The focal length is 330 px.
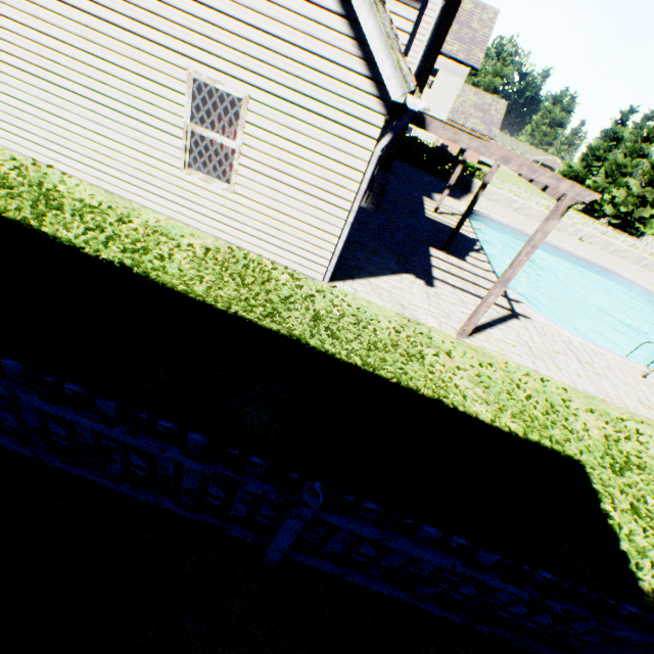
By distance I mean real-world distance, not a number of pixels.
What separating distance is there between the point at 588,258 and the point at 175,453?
24.0 metres

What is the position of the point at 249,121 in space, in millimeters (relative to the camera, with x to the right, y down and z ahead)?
(-1246, -3326, 5281)

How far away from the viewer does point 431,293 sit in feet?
26.3

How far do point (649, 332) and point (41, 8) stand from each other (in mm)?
26284

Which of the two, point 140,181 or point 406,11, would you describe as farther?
point 140,181

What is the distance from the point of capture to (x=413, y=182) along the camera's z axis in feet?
61.0

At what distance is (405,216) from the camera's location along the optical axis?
41.3 ft

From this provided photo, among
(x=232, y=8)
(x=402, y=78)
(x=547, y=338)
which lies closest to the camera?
(x=402, y=78)

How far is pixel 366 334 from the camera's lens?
5746 mm

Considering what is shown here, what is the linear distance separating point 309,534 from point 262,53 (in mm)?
6061

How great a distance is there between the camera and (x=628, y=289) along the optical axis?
63.0 ft

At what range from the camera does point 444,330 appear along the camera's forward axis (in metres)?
6.85

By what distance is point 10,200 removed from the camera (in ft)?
16.4

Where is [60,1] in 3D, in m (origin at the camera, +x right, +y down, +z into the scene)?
(-4.00, -4.89, 4.92)

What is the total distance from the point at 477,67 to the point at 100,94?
3004 centimetres

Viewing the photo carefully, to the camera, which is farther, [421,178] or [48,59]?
[421,178]

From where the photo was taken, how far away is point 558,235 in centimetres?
2175

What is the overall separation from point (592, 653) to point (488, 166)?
61.8 m

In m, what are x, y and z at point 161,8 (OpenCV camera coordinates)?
(-2.38, -4.59, 4.71)

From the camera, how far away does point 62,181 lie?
613cm

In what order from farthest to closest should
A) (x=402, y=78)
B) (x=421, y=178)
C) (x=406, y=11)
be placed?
(x=421, y=178) → (x=406, y=11) → (x=402, y=78)

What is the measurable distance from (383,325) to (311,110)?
12.2 ft
